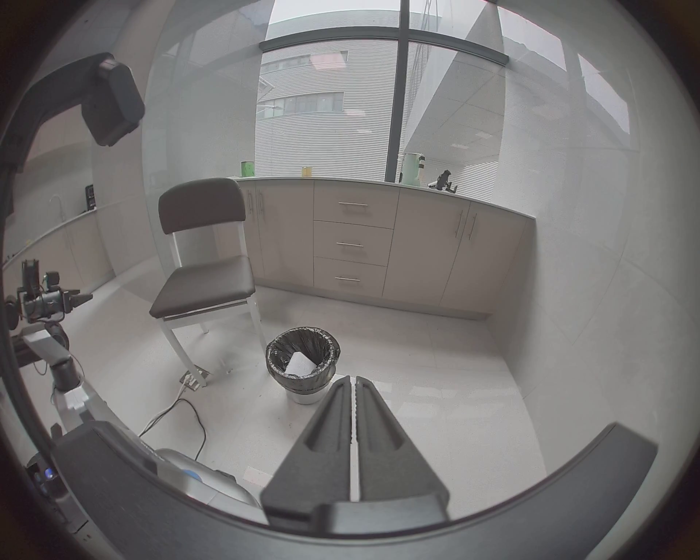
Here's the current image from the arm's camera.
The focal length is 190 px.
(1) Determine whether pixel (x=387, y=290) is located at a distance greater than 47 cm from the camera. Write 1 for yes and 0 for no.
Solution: 1
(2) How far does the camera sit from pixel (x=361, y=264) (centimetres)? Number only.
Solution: 103.1
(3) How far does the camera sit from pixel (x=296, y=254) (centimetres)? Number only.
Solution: 106.1
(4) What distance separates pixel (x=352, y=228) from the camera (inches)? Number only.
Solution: 37.7
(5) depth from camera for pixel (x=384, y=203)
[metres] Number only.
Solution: 0.883
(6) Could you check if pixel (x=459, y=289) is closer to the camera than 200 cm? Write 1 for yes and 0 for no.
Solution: 1
